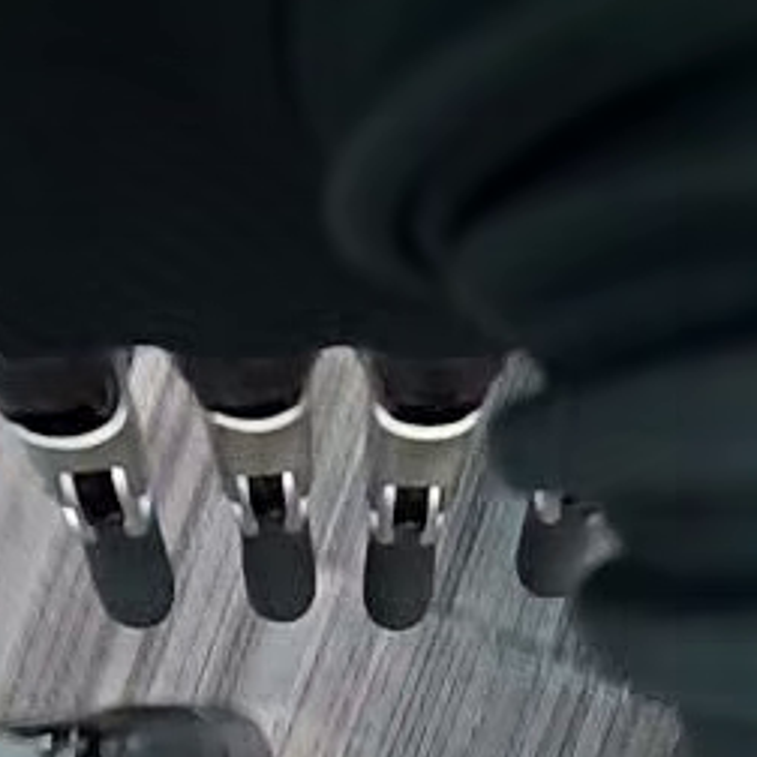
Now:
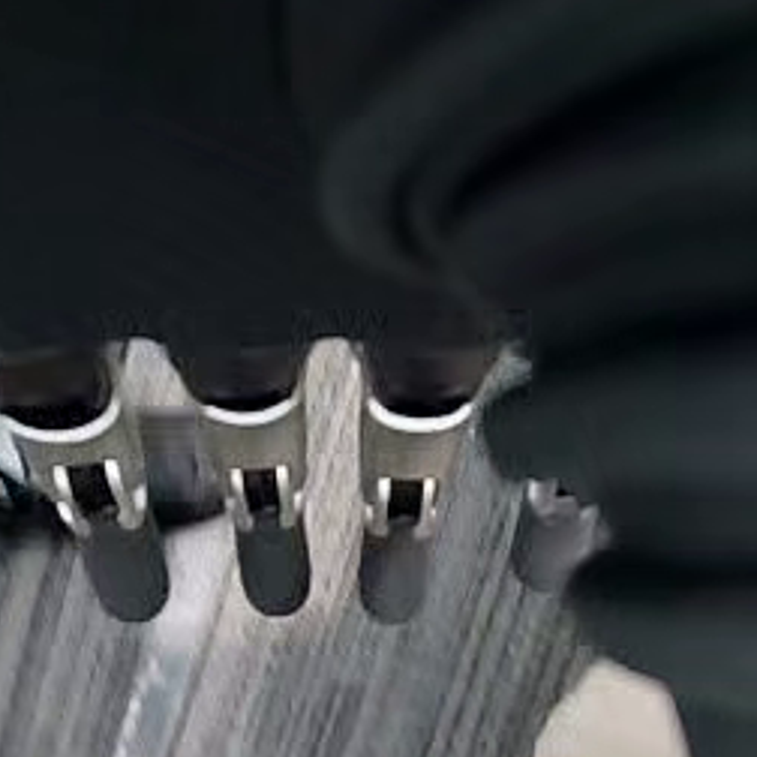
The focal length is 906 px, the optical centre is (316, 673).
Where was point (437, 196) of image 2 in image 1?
on the gripper
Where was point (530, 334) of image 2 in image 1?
on the gripper
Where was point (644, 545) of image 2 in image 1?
on the gripper
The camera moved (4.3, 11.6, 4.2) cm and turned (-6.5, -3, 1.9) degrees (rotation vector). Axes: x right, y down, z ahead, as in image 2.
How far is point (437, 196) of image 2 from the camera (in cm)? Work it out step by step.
Match in image 1: it moves with the camera, so can't triangulate
Estimated depth ≈ 6.0 cm
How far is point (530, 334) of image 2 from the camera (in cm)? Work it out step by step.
Match in image 1: it moves with the camera, so can't triangulate
Estimated depth ≈ 6.4 cm
